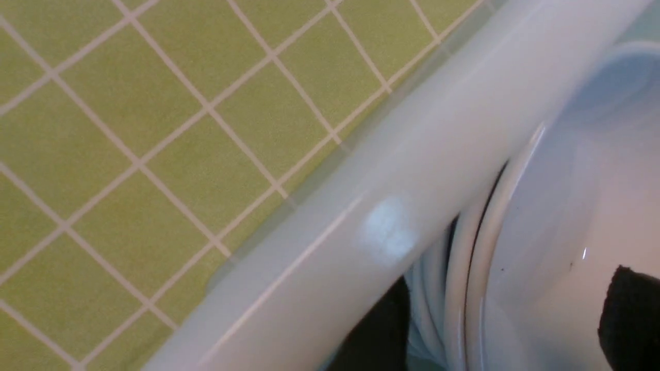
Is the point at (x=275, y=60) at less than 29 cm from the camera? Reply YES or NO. YES
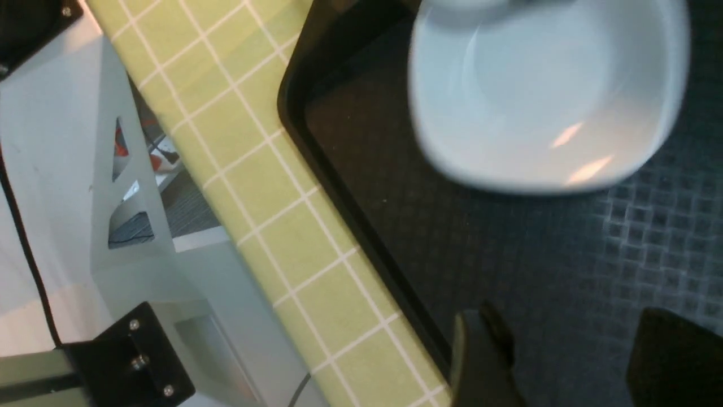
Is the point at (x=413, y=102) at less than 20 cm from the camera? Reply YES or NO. NO
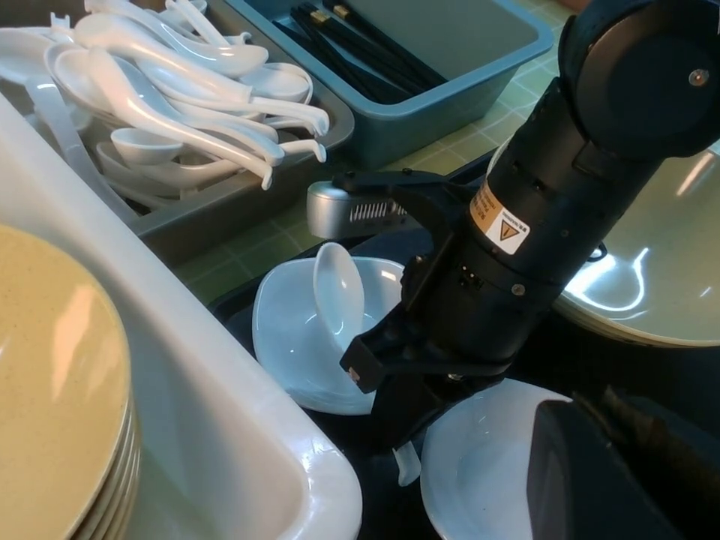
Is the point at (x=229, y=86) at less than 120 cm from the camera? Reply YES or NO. YES
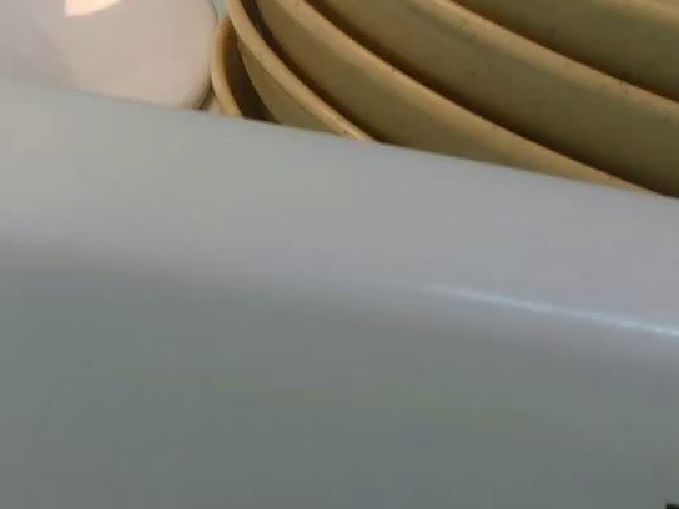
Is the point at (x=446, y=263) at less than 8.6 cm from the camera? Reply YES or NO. NO
